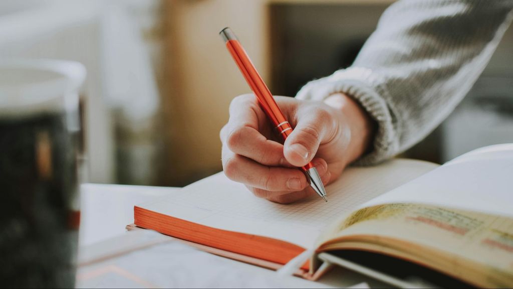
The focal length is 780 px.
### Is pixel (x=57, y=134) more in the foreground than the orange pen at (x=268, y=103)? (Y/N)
Y

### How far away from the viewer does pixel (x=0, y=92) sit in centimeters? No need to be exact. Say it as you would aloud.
Thirty-one centimetres

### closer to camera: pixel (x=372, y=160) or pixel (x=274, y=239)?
Pixel (x=274, y=239)

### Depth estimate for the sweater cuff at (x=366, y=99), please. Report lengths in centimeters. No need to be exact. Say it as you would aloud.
Sixty centimetres

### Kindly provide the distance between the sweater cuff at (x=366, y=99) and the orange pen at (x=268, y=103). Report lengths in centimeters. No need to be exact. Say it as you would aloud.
Eleven centimetres

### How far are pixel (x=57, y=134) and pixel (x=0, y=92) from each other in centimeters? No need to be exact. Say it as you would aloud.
Three centimetres

